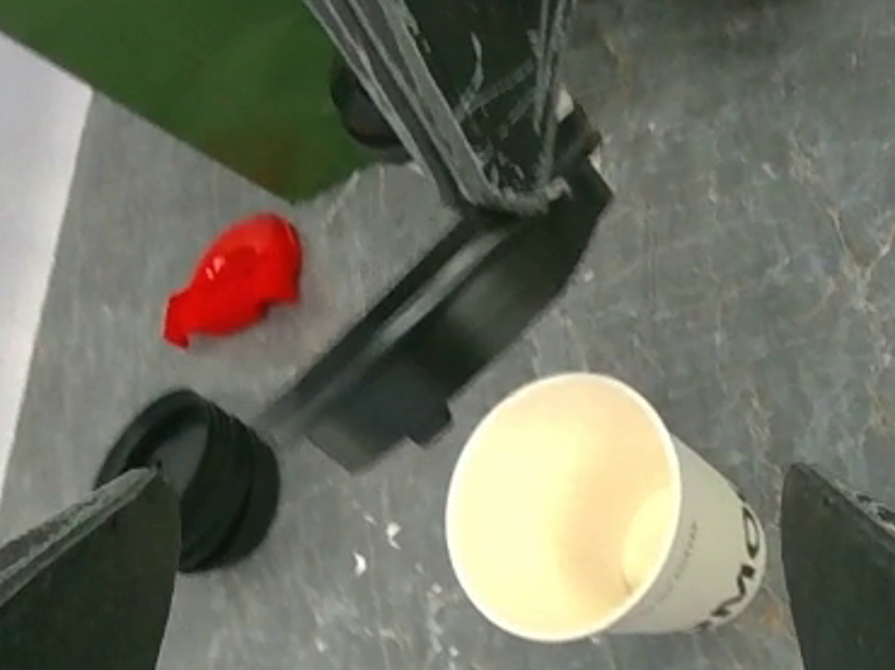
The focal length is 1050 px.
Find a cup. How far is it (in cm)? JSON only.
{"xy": [603, 535], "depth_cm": 41.6}
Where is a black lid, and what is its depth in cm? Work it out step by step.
Location: (189, 441)
Endpoints: (135, 418), (260, 543)
Size in pixels = √((260 − 135)² + (543 − 418)²) = 177 px
Actual size ≈ 10.2 cm
Depth = focal length × actual size / size in pixels = 1050 × 10.2 / 177 = 60.5 cm
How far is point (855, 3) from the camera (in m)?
0.464
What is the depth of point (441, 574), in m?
0.499
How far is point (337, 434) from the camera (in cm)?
17.7
